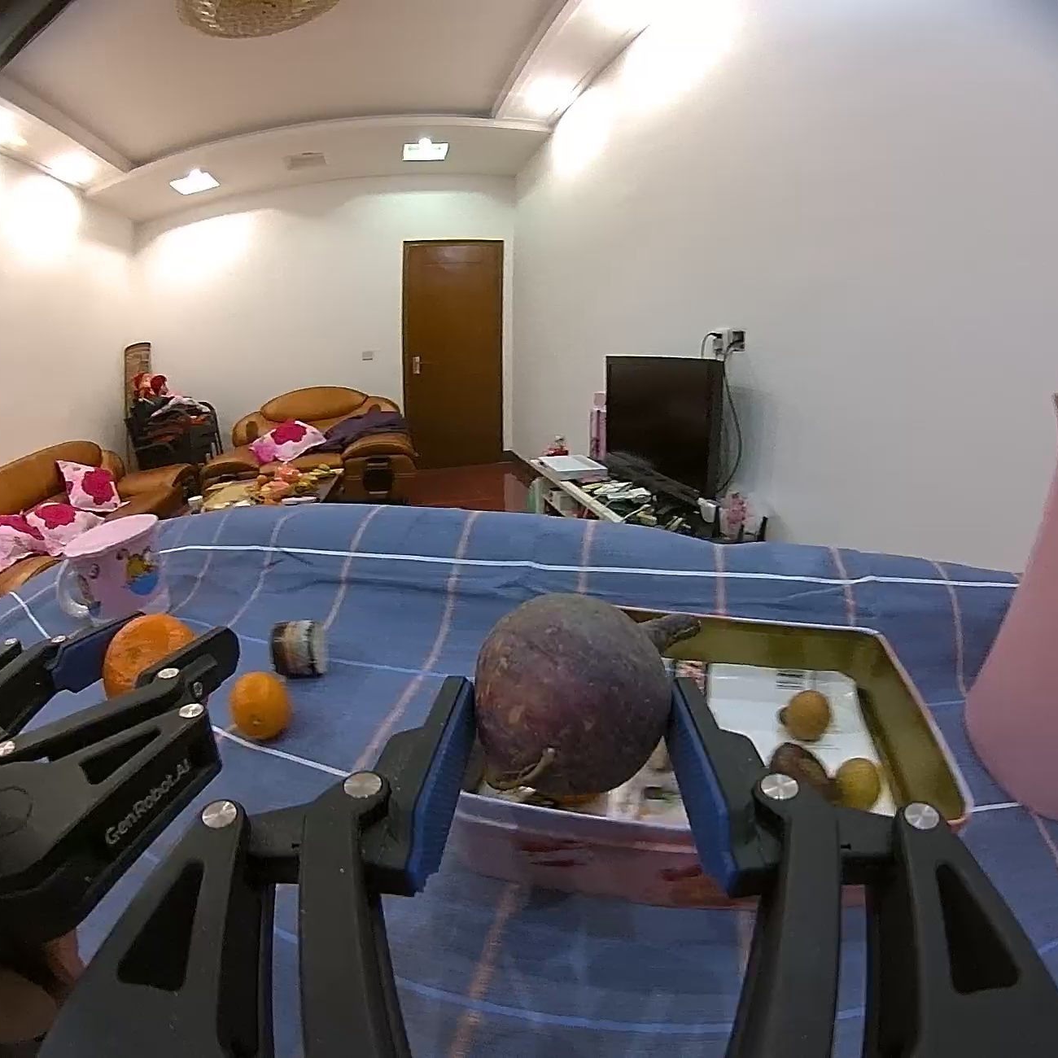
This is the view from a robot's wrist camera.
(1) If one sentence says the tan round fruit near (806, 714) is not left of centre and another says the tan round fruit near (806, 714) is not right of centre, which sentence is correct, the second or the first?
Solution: The first
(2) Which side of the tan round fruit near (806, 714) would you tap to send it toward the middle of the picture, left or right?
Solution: Right
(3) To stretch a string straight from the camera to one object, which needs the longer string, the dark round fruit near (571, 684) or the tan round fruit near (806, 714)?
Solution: The tan round fruit
